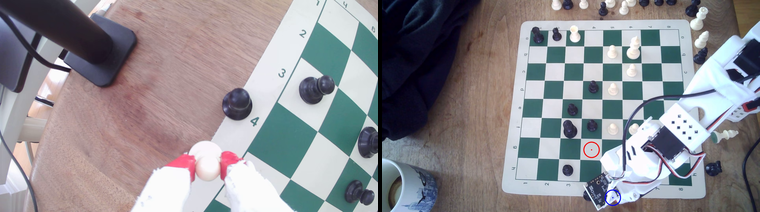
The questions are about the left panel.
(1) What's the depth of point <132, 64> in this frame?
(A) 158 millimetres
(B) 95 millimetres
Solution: (A)
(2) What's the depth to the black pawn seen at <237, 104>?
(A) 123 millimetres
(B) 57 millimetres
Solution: (A)
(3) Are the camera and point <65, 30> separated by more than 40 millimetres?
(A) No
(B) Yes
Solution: (B)
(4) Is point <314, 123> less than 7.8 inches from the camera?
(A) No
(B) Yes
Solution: (B)
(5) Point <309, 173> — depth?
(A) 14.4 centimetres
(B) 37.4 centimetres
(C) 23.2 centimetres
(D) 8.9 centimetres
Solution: (A)
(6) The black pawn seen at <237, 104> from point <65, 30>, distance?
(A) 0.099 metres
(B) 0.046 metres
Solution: (A)
